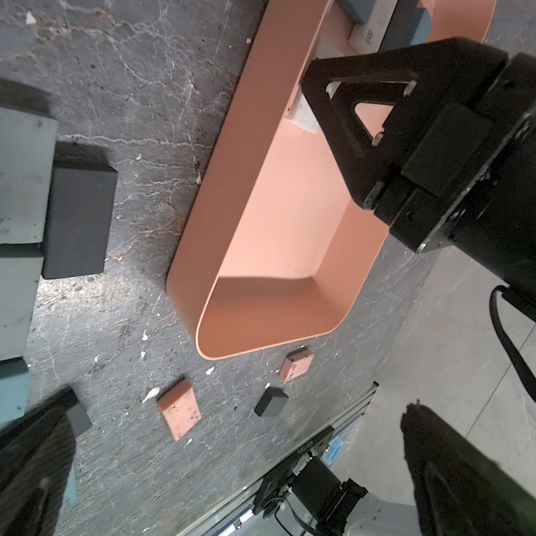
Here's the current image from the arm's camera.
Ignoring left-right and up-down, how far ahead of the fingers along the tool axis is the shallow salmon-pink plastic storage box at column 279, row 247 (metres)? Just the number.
0.160
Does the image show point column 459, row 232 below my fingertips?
no
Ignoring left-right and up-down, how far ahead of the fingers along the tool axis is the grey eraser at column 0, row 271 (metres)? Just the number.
0.042
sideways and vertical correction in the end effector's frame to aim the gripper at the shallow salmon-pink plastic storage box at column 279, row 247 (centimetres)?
right: 3.0, down: 3.2
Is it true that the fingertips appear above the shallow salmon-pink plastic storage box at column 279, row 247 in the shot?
no
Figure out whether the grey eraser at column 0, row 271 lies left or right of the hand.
left
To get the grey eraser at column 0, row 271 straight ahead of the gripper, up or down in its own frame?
up
